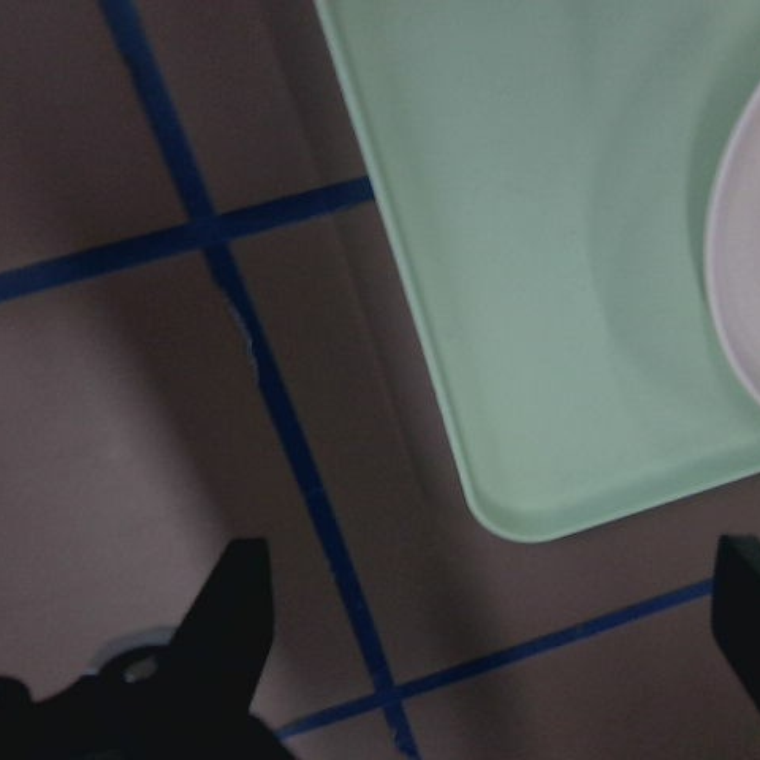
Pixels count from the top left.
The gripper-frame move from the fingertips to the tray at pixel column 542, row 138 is 2.5 centimetres to the right, 10.2 centimetres up and 14.7 centimetres forward.
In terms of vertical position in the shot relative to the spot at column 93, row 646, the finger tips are further up.
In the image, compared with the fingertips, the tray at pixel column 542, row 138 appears higher.
